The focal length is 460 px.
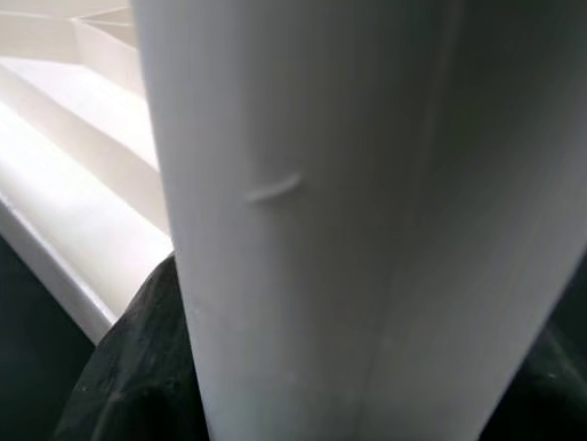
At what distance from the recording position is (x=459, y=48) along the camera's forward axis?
41mm

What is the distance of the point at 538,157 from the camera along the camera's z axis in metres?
0.048

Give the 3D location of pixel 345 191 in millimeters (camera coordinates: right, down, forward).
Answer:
(5, -3, 49)

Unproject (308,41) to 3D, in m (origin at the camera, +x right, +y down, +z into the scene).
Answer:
(0.001, -0.017, 0.042)

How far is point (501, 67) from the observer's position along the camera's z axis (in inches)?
1.67

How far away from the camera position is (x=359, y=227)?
0.168 ft

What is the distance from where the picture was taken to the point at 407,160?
1.84 inches

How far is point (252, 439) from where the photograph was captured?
2.32 inches

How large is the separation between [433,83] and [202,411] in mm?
49

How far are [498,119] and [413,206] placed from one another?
0.012m

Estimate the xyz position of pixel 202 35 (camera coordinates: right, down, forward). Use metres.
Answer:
(-0.009, -0.019, 0.045)

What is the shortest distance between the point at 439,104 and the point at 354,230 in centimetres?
1.6

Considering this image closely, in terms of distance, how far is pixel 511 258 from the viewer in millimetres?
55

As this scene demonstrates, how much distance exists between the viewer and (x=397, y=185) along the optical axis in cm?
4.8

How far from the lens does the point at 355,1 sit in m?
0.040

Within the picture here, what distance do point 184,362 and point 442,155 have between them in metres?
0.040

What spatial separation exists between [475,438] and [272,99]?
0.167 feet
